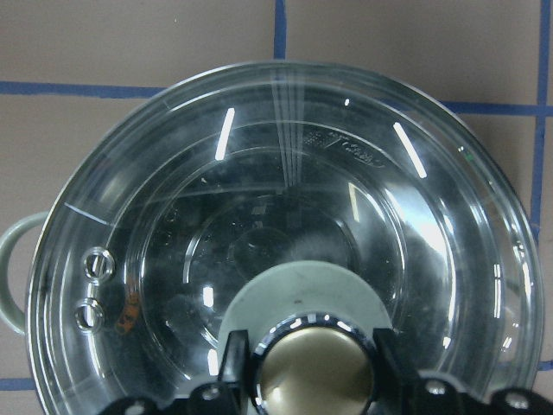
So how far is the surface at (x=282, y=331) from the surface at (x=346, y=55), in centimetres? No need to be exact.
27cm
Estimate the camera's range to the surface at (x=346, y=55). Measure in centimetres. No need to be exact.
34cm
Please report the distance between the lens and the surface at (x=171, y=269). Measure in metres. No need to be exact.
0.22m
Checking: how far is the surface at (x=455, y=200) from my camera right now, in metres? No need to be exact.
0.20m
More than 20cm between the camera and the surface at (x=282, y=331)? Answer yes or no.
No
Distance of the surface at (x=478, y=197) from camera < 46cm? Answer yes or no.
Yes
